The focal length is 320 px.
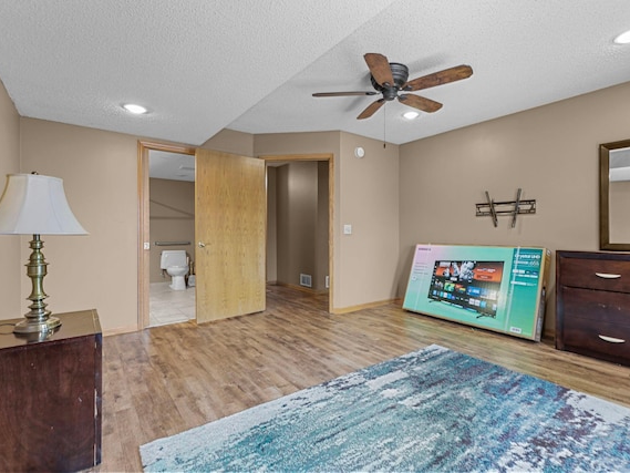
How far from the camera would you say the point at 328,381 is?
229 cm

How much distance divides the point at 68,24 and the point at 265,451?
7.96 feet

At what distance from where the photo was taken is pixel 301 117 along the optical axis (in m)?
3.73

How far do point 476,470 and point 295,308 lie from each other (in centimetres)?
339

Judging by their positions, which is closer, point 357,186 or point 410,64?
point 410,64

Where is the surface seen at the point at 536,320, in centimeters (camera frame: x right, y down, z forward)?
(220, 83, 306)

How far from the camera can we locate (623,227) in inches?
108

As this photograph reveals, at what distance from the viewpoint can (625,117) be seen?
2735 millimetres

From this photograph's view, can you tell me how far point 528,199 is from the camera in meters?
3.40

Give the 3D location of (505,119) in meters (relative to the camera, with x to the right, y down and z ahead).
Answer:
(2.20, -1.36, 3.59)

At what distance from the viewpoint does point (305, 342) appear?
10.4ft

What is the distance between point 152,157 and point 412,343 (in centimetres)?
469

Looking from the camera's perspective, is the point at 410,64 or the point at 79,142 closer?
the point at 410,64

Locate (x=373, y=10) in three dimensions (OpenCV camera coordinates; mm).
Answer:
(294, -1120, 1573)

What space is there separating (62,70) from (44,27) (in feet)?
1.76

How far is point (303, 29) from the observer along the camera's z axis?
174cm

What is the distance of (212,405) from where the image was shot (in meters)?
2.02

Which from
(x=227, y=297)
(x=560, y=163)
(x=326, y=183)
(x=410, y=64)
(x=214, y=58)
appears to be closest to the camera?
(x=214, y=58)

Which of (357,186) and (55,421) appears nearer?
(55,421)

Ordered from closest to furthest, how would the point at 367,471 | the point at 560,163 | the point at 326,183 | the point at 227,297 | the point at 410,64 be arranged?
1. the point at 367,471
2. the point at 410,64
3. the point at 560,163
4. the point at 227,297
5. the point at 326,183

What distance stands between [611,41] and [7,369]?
3.95 metres

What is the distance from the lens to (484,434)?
1.63 metres

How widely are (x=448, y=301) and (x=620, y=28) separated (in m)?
2.88
